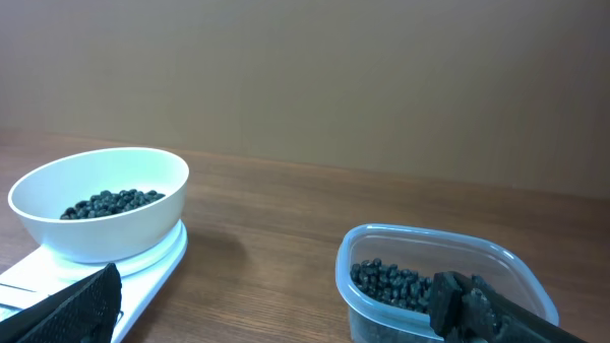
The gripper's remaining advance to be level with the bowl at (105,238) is 16.1 centimeters.
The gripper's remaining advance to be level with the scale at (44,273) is 17.5 centimeters.
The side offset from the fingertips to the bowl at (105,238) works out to 15.5 centimeters left.
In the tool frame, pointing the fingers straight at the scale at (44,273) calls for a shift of 23.5 centimeters left and 15.9 centimeters down.
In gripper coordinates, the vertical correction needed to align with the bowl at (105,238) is 10.6 centimeters down.
